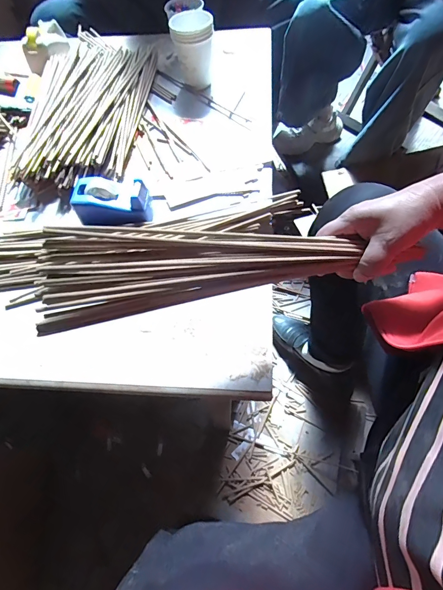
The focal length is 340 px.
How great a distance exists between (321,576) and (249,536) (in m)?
0.07

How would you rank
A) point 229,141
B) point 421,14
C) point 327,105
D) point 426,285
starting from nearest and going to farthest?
1. point 426,285
2. point 229,141
3. point 421,14
4. point 327,105

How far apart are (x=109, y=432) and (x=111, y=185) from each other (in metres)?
0.55

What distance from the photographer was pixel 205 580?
0.892ft

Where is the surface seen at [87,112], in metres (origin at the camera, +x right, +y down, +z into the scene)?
(-0.227, -0.310, 0.579)

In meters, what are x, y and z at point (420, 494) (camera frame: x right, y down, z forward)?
(0.112, 0.113, 0.192)

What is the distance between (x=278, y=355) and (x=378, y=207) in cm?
54.9

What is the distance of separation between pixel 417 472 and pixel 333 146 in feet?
3.27

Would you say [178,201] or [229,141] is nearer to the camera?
[178,201]

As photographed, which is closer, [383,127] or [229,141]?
[229,141]

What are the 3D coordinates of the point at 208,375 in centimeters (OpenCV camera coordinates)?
(-1.4, 8.8, 36.9)

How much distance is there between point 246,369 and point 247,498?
1.477ft

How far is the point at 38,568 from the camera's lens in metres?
0.64

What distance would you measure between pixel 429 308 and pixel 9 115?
732mm

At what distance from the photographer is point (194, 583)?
10.60 inches

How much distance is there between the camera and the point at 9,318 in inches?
16.60

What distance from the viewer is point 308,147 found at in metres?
1.00

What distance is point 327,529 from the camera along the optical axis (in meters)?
0.34

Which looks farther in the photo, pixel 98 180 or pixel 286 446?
pixel 286 446

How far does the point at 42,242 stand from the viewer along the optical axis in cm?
46.8

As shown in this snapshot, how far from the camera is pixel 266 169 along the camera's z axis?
1.695 feet

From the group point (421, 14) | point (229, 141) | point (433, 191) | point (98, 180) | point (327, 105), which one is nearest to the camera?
point (433, 191)

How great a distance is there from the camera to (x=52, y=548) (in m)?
0.66
